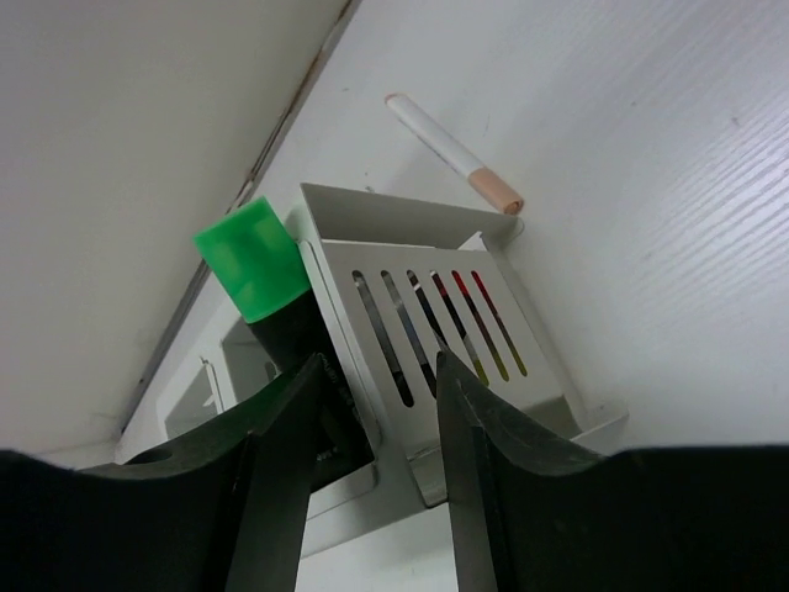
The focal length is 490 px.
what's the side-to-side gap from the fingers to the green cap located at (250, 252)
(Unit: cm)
left: 3.9 centimetres
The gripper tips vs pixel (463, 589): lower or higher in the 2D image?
higher
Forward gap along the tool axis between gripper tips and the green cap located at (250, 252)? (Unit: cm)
2.4 centimetres
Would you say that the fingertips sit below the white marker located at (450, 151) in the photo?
yes
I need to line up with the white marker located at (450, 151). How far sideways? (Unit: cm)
right: 3.7 centimetres
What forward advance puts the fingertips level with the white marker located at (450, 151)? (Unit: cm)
16.2 centimetres
